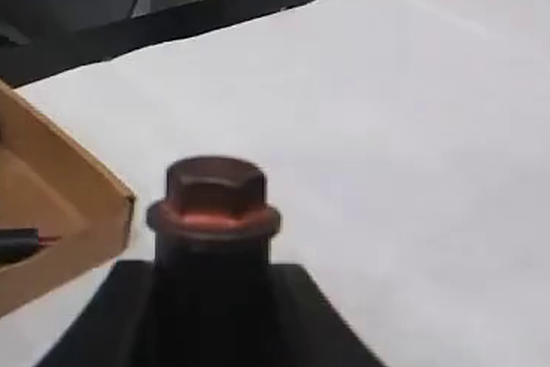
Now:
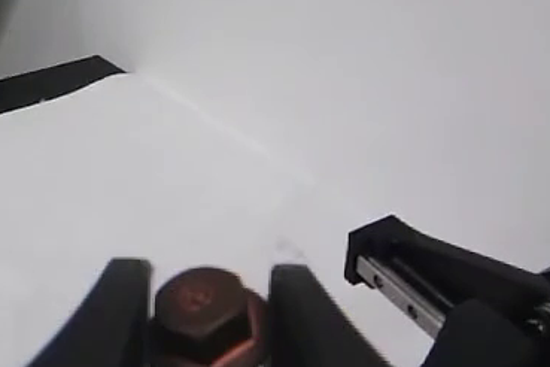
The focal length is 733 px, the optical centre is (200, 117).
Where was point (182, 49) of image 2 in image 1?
out of view
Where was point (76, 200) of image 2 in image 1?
[333, 104]
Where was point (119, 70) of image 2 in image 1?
out of view
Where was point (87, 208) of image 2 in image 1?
[345, 112]
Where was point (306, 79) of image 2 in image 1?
out of view
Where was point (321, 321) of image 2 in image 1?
on the gripper
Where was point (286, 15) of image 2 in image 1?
out of view
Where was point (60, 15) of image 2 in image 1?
out of view
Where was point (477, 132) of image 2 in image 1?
out of view
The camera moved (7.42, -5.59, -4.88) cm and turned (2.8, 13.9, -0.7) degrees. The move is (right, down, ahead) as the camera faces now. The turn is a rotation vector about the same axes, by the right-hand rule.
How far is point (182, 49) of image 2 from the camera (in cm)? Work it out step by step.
Match in image 1: out of view, so can't triangulate
Estimated depth ≈ 89.4 cm
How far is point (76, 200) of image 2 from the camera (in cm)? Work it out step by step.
Match in image 1: (333, 104)
Lens distortion: small
Without the rotation = (333, 104) rotated by (-2.8, -13.9, 0.7) degrees = (154, 140)
Shift in x = 154 - 76 = 78 px
Pixels from centre = 154 - 200 = -46 px
Depth = (focal length · move right - pixels from centre · move ahead) / shift = (733 · 7.42 - (-46) · (-4.88)) / 78 = (5438.86 - 224.48) / 78 = 5214.38 / 78 = 66.9 cm
